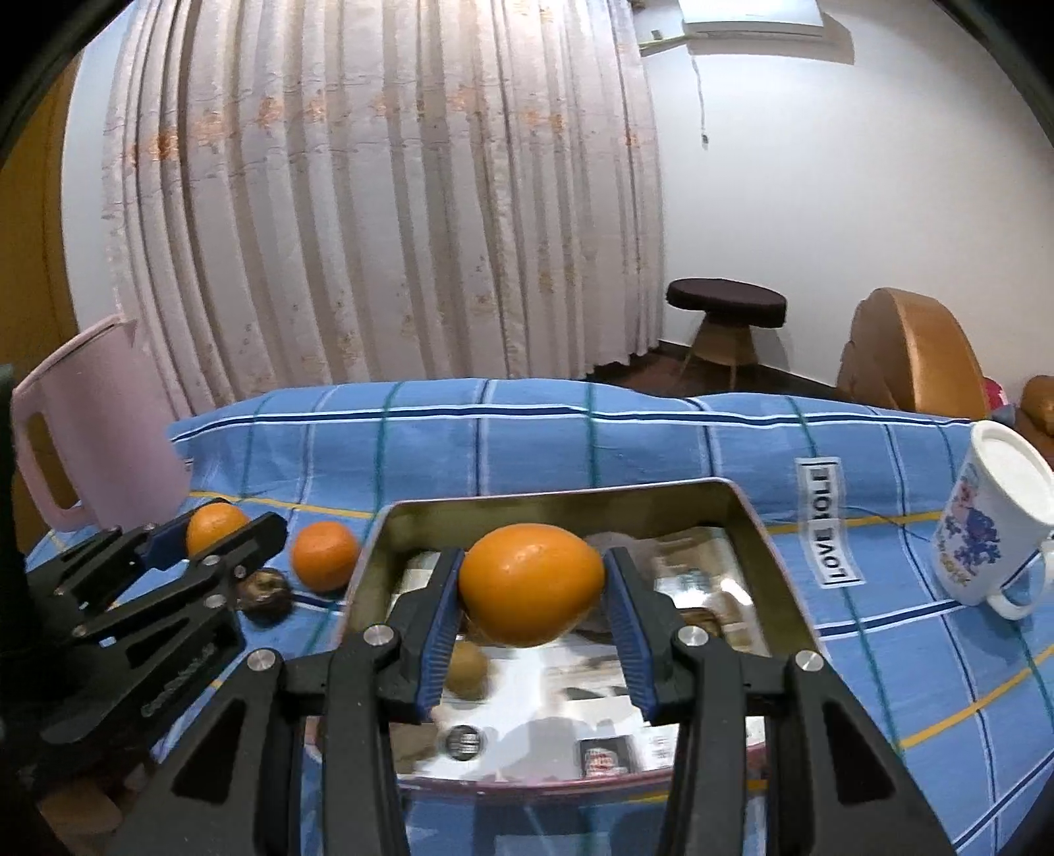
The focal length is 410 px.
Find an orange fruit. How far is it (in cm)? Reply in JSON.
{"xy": [528, 581], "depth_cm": 9.6}
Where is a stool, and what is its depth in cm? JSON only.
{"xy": [733, 307], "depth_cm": 154.7}
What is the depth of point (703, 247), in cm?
195.6
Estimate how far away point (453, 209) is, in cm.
108.4
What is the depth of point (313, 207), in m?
0.799
